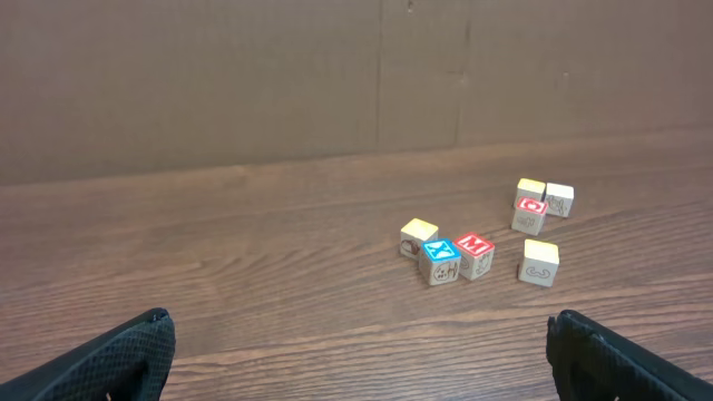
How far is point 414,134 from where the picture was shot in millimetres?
640

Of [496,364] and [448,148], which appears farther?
[448,148]

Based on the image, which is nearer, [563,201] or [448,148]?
[563,201]

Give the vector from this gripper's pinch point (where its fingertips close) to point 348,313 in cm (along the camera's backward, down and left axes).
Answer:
(-22.5, 6.6, 0.8)

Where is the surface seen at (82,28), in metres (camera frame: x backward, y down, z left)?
(-0.493, -0.238, 0.378)

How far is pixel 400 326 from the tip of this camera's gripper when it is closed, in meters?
0.23

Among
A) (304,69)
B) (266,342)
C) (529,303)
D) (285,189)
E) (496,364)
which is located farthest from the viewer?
(304,69)

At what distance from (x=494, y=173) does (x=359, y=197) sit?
221mm

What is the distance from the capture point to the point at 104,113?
1.797 feet

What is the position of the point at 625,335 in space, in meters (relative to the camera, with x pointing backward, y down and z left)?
(-0.294, 0.110, -0.220)

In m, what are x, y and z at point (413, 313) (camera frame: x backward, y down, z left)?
(-0.320, 0.099, -0.049)

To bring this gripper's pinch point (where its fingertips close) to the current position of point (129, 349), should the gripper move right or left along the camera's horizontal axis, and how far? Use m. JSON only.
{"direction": "left", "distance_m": 0.045}

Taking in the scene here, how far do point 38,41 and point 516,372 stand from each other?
2.278 ft

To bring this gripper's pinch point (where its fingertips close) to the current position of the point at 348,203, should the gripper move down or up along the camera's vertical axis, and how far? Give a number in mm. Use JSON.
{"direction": "up", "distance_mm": 31}

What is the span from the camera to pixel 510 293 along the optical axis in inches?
13.31

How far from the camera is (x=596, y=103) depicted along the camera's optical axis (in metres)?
0.67

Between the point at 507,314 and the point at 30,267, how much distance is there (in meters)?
0.48

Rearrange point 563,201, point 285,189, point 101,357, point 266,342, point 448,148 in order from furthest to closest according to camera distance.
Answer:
point 448,148, point 285,189, point 563,201, point 266,342, point 101,357

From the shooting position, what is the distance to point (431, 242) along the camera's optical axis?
1.178 feet

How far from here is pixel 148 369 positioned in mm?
76

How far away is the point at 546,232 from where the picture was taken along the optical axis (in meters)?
0.42

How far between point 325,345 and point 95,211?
39.2 centimetres

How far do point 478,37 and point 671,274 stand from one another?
0.42 metres

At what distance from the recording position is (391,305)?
328 millimetres

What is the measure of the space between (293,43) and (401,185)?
0.27 meters

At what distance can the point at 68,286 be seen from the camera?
1.164 feet

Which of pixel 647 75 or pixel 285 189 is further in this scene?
pixel 647 75
